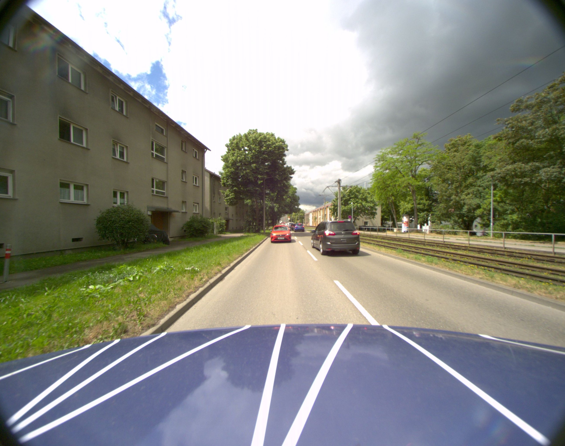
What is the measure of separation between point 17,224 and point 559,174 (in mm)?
29660

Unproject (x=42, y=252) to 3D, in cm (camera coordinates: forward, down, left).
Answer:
(812, 111, 986)

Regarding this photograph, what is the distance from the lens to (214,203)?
31654mm

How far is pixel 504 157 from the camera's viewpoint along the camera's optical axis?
723 inches

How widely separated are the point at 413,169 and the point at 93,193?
3670cm

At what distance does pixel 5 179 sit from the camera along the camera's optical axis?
723 cm

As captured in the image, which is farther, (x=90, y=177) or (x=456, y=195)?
(x=456, y=195)

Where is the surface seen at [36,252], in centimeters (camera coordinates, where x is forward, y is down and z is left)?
(792, 107, 988)

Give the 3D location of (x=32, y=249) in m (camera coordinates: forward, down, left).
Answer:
(7.84, 0.94, 9.91)

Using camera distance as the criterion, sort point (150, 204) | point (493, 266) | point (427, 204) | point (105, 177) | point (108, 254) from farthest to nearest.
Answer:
point (427, 204)
point (150, 204)
point (105, 177)
point (108, 254)
point (493, 266)

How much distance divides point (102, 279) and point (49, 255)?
239 inches

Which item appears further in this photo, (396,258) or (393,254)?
(393,254)

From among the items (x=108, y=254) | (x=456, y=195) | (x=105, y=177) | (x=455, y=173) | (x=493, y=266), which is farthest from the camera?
(x=455, y=173)

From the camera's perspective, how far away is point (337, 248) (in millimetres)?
8113

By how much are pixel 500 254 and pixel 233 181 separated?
23369 millimetres

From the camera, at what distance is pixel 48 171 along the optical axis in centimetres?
833

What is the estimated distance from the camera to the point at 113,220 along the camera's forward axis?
9.14 m

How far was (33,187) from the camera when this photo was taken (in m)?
7.85

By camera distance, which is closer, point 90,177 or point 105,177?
point 90,177

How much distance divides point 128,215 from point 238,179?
52.9 ft

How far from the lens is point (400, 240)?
19.3 meters

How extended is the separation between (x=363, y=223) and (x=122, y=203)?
55.8 m

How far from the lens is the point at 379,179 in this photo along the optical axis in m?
31.7
